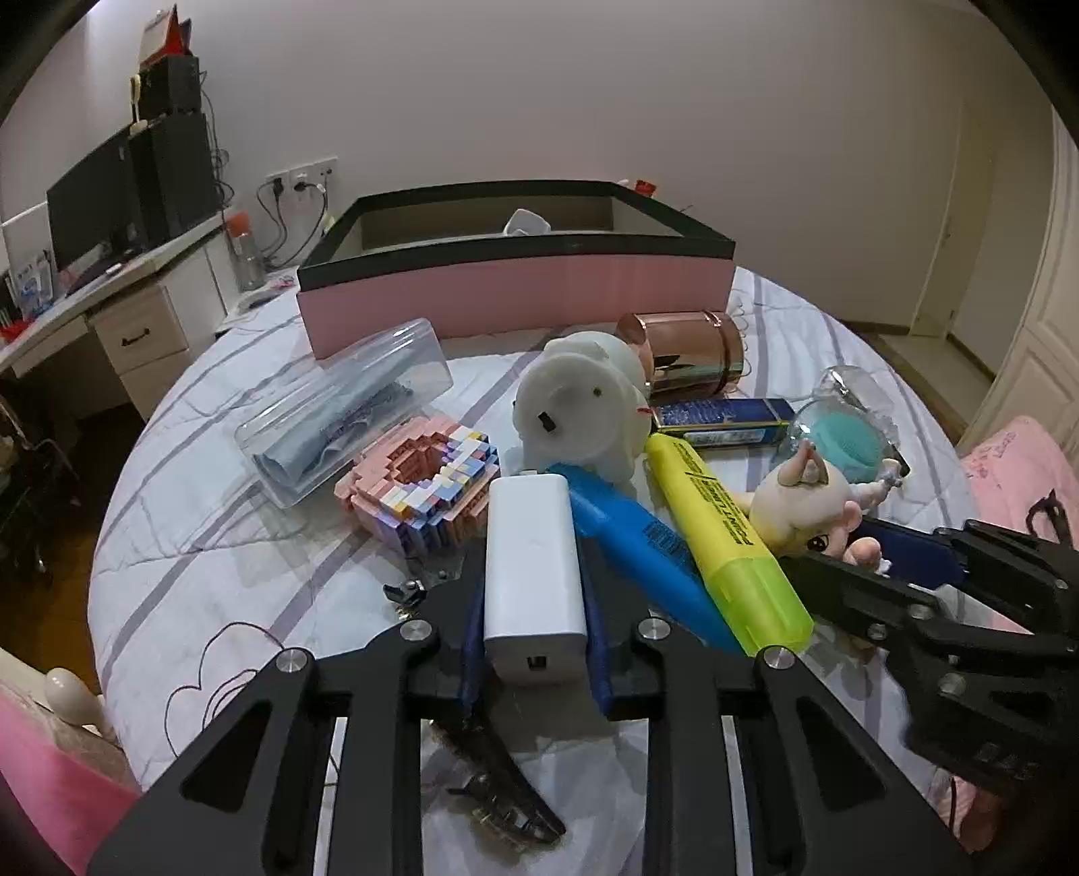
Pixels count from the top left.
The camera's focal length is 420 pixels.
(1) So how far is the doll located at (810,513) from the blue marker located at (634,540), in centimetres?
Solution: 5.7 centimetres
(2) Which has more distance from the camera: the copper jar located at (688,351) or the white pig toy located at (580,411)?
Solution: the copper jar
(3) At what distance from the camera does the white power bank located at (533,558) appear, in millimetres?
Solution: 95 millimetres
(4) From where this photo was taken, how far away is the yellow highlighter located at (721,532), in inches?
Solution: 4.5 inches
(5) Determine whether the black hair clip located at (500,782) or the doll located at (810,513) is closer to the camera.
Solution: the black hair clip
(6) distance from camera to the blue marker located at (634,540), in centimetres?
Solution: 12.3 centimetres
